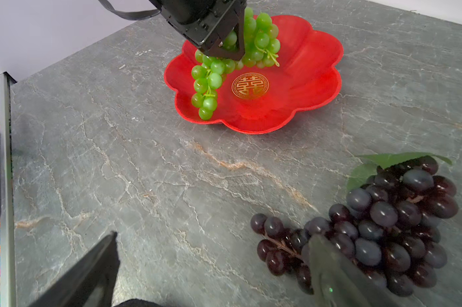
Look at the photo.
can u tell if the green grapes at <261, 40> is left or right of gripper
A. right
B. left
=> A. right
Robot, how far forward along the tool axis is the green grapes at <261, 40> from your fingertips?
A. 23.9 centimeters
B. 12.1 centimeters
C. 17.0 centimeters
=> A. 23.9 centimeters
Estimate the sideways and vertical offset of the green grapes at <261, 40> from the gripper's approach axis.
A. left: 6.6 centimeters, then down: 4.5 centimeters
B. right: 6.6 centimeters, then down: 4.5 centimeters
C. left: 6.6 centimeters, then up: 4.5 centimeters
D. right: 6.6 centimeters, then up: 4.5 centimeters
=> D. right: 6.6 centimeters, then up: 4.5 centimeters
